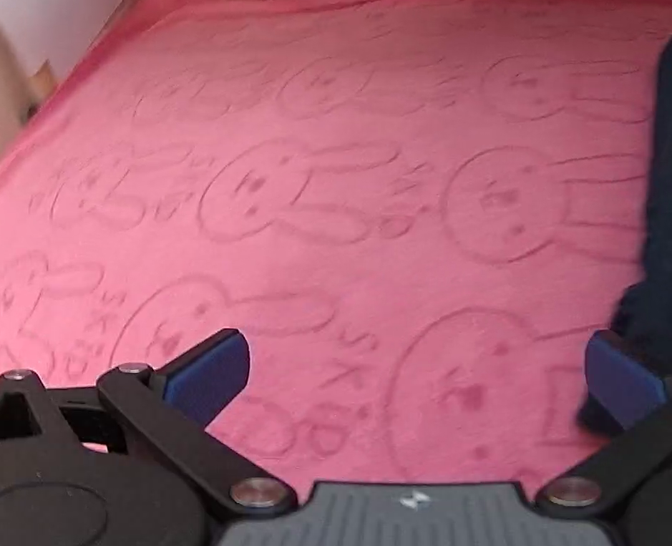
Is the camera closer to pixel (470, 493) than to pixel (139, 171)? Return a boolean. True
